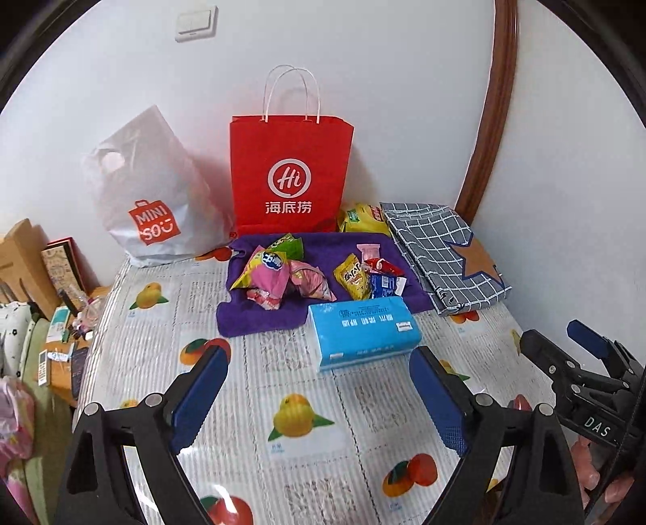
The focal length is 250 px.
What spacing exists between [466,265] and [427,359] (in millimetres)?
548

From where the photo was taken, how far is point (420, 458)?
0.25 m

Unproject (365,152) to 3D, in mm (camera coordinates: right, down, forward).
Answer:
(120, -324, 559)

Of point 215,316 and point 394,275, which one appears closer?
point 215,316

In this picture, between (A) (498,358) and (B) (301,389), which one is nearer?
(B) (301,389)

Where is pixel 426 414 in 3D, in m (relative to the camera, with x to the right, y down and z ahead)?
(0.158, 0.195, 0.300)

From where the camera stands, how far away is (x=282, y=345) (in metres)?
0.37

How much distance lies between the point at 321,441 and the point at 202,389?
0.25m

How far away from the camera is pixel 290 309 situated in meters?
0.38

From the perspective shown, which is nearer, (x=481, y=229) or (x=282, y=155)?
(x=282, y=155)

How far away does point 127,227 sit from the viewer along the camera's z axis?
379 mm

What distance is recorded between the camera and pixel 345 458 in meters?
0.25

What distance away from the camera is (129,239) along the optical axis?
390 mm

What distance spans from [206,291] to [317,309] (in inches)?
8.65

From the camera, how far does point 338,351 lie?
310 mm

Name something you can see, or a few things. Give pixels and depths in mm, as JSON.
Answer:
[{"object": "blue tissue box", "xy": [363, 329], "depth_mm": 334}, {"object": "purple cloth", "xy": [259, 315], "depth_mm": 363}]

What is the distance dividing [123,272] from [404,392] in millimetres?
602

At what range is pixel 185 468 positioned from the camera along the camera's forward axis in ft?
0.68
